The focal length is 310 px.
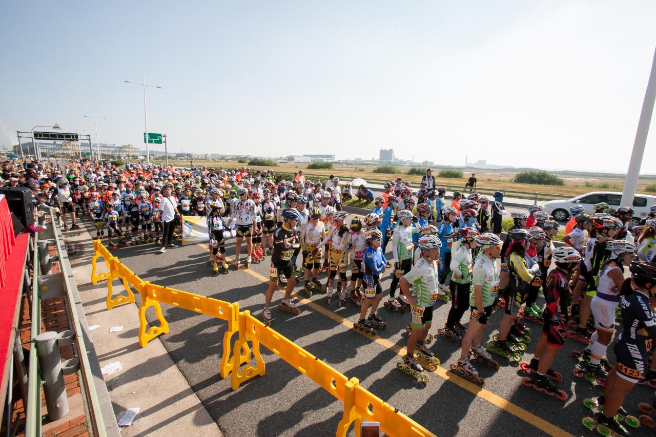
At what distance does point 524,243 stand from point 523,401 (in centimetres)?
234

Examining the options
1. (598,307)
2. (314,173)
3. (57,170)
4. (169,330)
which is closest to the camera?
(598,307)

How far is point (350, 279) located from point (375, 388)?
3934 millimetres

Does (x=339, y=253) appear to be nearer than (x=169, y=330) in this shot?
No

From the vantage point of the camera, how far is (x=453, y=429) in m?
3.75

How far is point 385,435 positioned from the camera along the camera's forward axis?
12.0ft

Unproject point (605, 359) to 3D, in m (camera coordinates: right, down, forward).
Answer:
(4.44, 2.27, 4.89)

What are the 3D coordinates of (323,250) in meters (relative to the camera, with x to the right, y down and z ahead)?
(-0.13, 0.94, 8.90)

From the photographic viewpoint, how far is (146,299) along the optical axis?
542 centimetres

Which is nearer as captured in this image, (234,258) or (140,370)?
(140,370)

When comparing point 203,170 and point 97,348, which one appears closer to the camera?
point 97,348

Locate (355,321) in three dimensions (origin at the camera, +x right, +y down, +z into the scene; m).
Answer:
(0.55, 2.09, 6.16)

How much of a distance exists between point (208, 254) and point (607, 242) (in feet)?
33.9

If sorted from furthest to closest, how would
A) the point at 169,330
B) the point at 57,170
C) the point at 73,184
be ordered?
the point at 57,170 → the point at 73,184 → the point at 169,330

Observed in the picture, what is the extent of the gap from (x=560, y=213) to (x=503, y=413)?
18.1 metres

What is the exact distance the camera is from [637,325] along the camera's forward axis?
11.7 ft

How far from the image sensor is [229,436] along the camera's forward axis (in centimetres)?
361

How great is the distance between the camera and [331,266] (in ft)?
23.5

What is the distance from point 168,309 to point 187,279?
1.73 meters

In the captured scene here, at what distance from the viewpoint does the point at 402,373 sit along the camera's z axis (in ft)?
15.5

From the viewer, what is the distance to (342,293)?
277 inches

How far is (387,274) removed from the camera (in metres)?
8.70

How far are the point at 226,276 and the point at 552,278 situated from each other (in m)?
7.33
